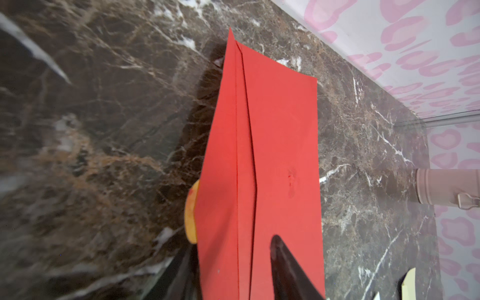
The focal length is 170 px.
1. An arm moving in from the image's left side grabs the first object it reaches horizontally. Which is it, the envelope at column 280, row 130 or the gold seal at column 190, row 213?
The gold seal
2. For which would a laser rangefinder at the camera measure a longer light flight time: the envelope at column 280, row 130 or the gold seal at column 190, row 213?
The envelope
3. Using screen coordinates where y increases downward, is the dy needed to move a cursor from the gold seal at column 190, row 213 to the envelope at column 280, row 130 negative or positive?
Negative
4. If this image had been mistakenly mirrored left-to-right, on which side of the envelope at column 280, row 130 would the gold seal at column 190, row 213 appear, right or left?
Right
